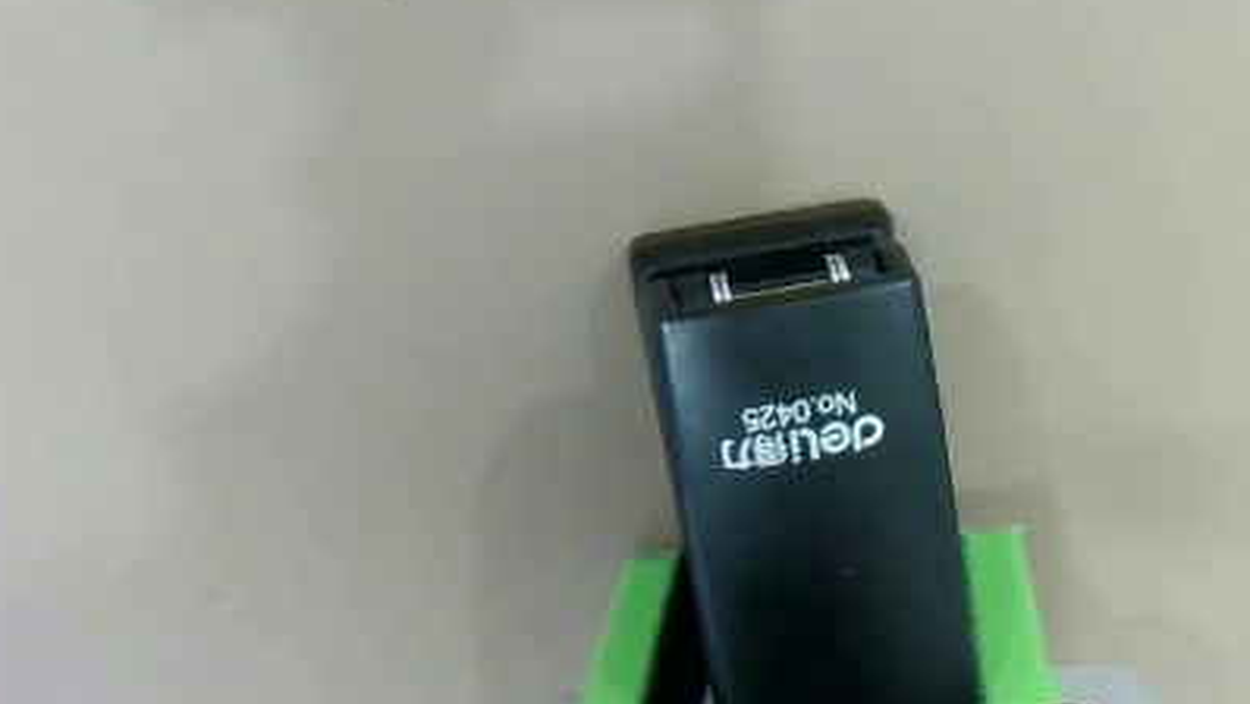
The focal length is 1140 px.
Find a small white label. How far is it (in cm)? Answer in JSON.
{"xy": [811, 425], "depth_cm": 10.9}
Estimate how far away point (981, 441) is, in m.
0.157
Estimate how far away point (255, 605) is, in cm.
15.2
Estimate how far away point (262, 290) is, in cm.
13.9
